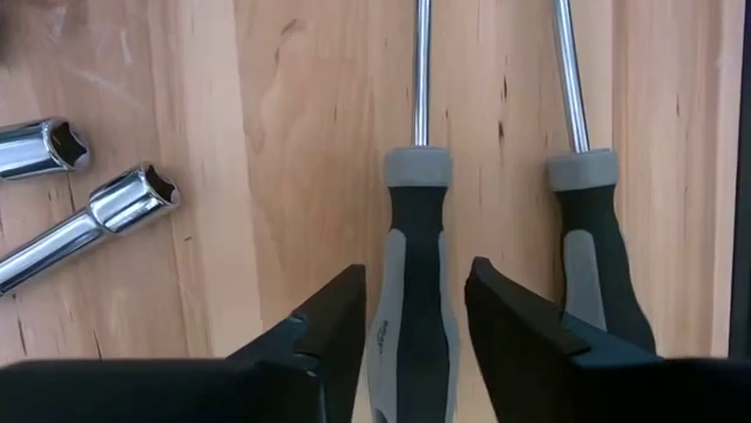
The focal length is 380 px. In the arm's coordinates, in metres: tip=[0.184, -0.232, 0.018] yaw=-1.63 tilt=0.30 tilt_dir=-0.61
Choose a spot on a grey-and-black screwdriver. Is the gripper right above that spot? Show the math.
Grey-and-black screwdriver: at (413, 270)
Where the gripper would land: (407, 275)
Offset right in the image ≈ 0.002 m
Offset up in the image ≈ 0.001 m
Image right, in the arm's axes = (cos(yaw), sin(yaw)) = (cos(-1.63), sin(-1.63)) = (-0.059, -0.998)
Image up, in the arm's axes = (-sin(yaw), cos(yaw)) = (0.998, -0.059)
Move = offset right × image right + offset up × image up = 0.002 × (-0.059, -0.998) + 0.001 × (0.998, -0.059) = (0.001, -0.002) m
Goal = tip + move = (0.184, -0.232) + (0.001, -0.002) = (0.185, -0.234) m
Length of the move = √(0.001² + (-0.002)²) = 0.002 m
Lined up (within 0.02 m)? 0.002 < 0.02, so yes
